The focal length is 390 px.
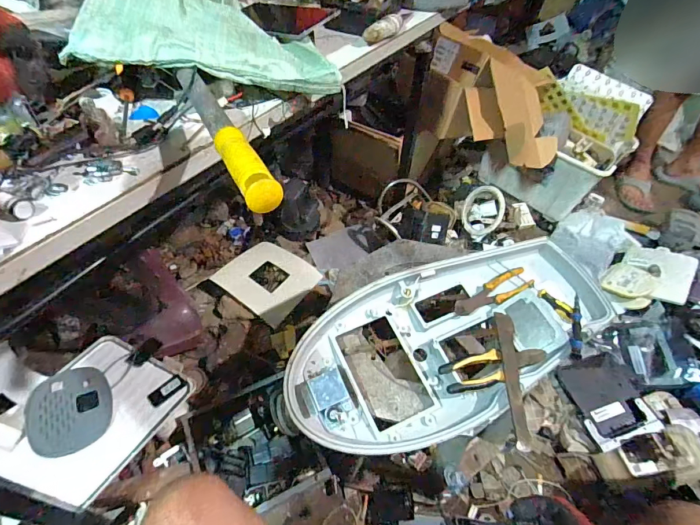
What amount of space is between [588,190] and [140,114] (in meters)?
1.314

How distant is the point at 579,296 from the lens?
733mm

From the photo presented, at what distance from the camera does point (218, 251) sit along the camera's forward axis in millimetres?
1287

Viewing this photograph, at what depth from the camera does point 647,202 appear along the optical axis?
4.519 ft

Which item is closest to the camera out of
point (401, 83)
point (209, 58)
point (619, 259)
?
point (209, 58)

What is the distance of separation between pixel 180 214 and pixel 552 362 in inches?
47.65

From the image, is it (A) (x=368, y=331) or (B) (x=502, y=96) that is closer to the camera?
(A) (x=368, y=331)

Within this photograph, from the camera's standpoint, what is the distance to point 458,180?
4.956 feet

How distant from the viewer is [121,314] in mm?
960

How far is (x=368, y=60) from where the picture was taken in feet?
2.270

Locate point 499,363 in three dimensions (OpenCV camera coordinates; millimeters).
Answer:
(250, 169, 645)

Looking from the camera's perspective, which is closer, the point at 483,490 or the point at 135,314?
the point at 483,490

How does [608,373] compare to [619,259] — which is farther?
[619,259]

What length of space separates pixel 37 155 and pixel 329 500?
0.831 metres

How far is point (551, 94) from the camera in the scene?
1.311m

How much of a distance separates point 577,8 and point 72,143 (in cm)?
273.6

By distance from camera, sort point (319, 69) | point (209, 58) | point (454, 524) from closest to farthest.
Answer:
point (209, 58), point (319, 69), point (454, 524)

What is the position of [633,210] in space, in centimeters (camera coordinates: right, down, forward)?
(101.5, -18.8, 138.4)

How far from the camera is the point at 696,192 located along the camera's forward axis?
57.19 inches

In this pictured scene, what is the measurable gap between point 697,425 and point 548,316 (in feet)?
2.084

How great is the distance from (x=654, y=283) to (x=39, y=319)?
66.63 inches

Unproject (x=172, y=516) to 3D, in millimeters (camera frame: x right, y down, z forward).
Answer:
(-203, 291, 443)

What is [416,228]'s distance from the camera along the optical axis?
1.119m
